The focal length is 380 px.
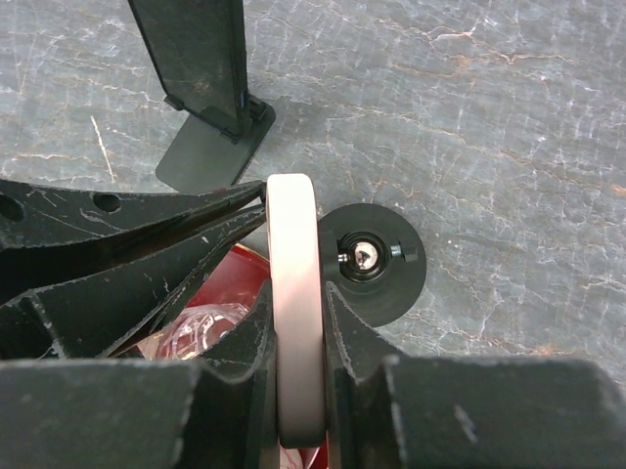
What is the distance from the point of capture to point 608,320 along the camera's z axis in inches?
13.95

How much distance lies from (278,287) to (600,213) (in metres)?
0.39

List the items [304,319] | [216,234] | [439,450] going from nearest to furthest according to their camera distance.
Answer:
[439,450] < [304,319] < [216,234]

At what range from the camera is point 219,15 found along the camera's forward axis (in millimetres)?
190

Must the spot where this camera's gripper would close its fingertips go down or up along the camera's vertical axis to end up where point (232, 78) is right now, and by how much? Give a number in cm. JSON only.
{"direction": "up", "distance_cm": 11.8}

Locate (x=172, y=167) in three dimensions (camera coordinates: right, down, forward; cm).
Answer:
(-13.1, -6.4, 36.1)

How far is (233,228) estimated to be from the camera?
156mm

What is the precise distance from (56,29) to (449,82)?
38.8 centimetres

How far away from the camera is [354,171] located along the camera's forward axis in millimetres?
363

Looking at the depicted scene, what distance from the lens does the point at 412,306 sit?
34.6 centimetres

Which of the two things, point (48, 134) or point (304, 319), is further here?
point (48, 134)

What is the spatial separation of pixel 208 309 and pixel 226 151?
146 millimetres

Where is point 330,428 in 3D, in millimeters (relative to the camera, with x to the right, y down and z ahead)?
(4, 46, 90)

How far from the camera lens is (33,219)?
0.312 ft

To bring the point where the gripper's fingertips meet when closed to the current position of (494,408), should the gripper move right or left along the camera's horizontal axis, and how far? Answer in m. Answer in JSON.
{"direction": "right", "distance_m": 0.017}

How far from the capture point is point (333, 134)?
1.196 feet

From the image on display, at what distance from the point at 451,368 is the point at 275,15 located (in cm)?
40.7

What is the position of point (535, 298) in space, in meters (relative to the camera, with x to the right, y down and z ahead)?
(0.211, 0.059, 0.356)

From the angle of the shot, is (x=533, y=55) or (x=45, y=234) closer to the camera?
(x=45, y=234)

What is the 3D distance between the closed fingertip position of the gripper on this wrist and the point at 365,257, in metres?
0.20

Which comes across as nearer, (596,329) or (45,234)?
(45,234)

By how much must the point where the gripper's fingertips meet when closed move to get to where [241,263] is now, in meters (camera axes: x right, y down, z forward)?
(-0.063, 0.005, 0.205)

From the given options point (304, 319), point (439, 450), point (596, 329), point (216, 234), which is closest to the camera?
point (439, 450)

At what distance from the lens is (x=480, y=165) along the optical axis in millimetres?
361

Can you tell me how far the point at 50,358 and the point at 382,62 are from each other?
0.36 metres

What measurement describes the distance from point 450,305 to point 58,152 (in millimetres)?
405

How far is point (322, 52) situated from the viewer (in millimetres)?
367
